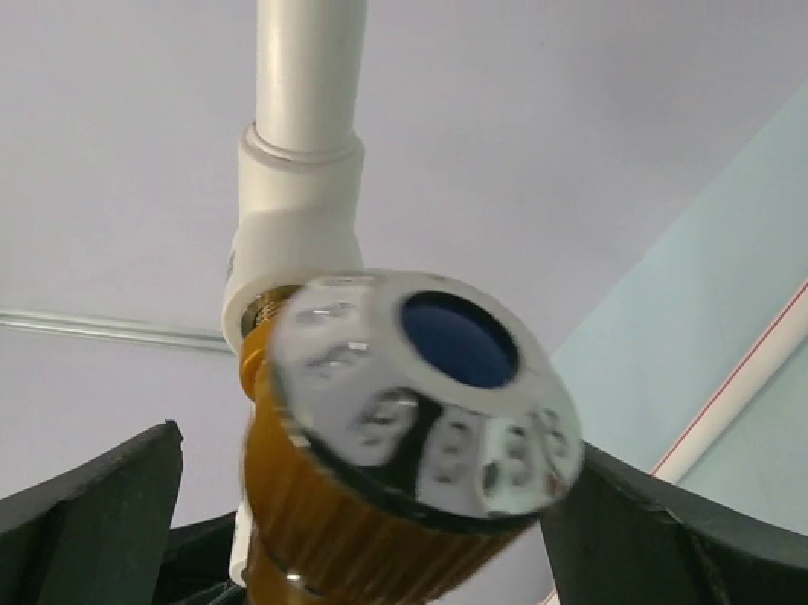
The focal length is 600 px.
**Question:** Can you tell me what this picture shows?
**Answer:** A close-up, slightly blurry view of a round knob with a ribbed golden-brown side and a silvery face with a dark blue center, next to white pipes, with black gripper fingers at the lower edges.

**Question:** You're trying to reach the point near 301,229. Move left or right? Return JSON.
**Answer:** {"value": "left"}

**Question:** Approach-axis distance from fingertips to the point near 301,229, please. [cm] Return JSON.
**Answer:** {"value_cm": 4.6}

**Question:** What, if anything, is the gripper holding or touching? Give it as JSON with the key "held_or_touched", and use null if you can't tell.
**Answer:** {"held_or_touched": null}

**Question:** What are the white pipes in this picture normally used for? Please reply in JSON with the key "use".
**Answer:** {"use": "carrying water or other fluids"}

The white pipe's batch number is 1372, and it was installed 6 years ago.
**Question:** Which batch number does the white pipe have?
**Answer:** The white pipe's batch number is 1372.

